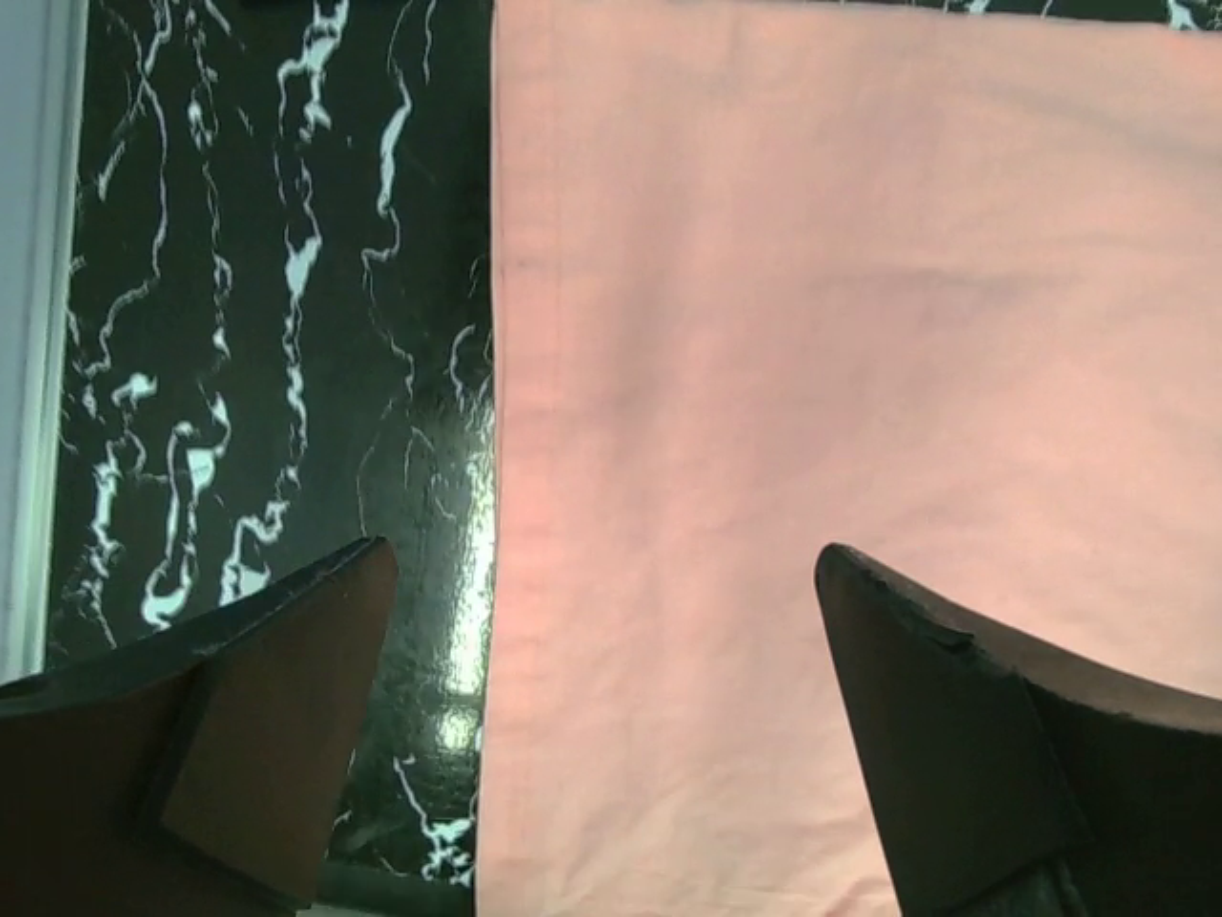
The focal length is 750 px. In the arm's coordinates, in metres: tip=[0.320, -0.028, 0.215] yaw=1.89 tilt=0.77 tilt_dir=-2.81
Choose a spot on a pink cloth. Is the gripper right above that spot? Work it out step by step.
Pink cloth: at (863, 277)
Going straight down, the gripper lands at: (615, 466)
Offset right in the image ≈ 0.114 m
Offset up in the image ≈ 0.089 m
Image right, in the arm's axes = (cos(yaw), sin(yaw)) = (cos(1.89), sin(1.89)) = (-0.314, 0.949)
Image up, in the arm's axes = (-sin(yaw), cos(yaw)) = (-0.949, -0.314)
Move = offset right × image right + offset up × image up = 0.114 × (-0.314, 0.949) + 0.089 × (-0.949, -0.314) = (-0.120, 0.080) m
Target = tip + move = (0.320, -0.028) + (-0.120, 0.080) = (0.200, 0.052) m
Distance to move = √((-0.120)² + 0.080²) = 0.144 m
Lined up (within 0.02 m)? 0.144 ≥ 0.02, so no
